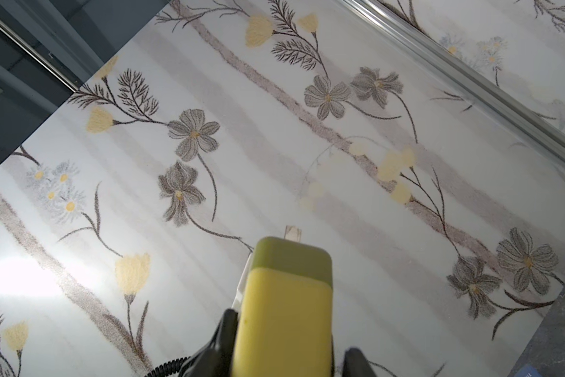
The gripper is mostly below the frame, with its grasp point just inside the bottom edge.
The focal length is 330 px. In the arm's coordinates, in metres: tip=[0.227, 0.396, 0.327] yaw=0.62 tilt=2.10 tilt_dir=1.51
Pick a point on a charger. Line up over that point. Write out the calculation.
Charger: pixel (282, 334)
Spot straight below the gripper: below the image
Offset right in the image ≈ 0.007 m
Offset up in the image ≈ -0.014 m (as if seen from straight overhead; perspective puts the point's pixel above the landing spot)
Image right, in the arm's axes = (cos(yaw), sin(yaw)) = (cos(0.62), sin(0.62)) = (0.814, 0.581)
Image up, in the arm's axes = (-sin(yaw), cos(yaw)) = (-0.581, 0.814)
Move = offset right · image right + offset up · image up = 0.007 · (0.814, 0.581) + (-0.014) · (-0.581, 0.814) = (0.014, -0.007) m
New position = tip + move = (0.227, 0.396) + (0.014, -0.007) = (0.241, 0.389) m
Length of the move = √(0.014² + (-0.007)²) = 0.016 m
Lined up to begin with (within 0.02 m)? 0.016 < 0.02, so yes
